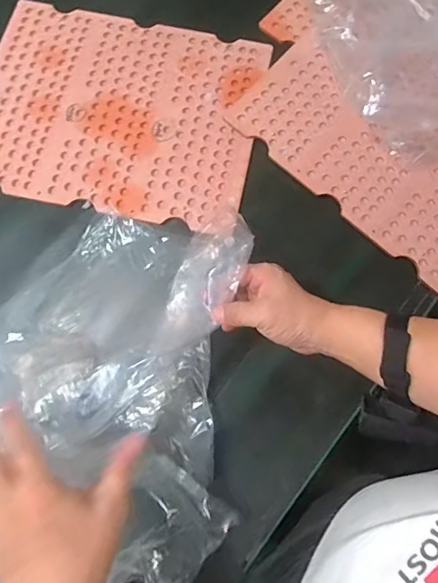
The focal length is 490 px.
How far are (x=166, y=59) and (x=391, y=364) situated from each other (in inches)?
19.33

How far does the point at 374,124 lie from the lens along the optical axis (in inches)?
23.58

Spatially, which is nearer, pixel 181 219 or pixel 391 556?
pixel 391 556

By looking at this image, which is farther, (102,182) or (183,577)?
(102,182)

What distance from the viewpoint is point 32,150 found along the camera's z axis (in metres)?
0.63

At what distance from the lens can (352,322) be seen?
463 millimetres

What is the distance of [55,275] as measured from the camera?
596mm

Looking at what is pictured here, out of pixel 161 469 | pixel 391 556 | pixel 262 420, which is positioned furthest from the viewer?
pixel 262 420

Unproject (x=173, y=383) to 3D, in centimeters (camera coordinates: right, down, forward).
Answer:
(-4.8, 9.4, 57.1)

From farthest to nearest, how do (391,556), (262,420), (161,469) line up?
(262,420), (161,469), (391,556)

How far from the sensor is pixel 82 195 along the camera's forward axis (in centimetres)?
61.8

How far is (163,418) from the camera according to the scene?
570 mm

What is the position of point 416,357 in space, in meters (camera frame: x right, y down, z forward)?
(0.168, 0.052, 0.423)

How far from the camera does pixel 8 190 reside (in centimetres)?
62.2

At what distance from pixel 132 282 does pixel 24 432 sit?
0.21 m

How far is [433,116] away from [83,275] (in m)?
0.48

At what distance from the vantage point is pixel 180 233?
1.982 feet

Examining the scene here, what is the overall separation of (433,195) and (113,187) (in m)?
0.41

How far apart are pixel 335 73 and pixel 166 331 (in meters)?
0.40

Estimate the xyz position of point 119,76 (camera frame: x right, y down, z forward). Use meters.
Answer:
(-0.138, -0.297, 0.640)

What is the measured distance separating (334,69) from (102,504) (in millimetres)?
555

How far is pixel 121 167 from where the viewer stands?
623mm
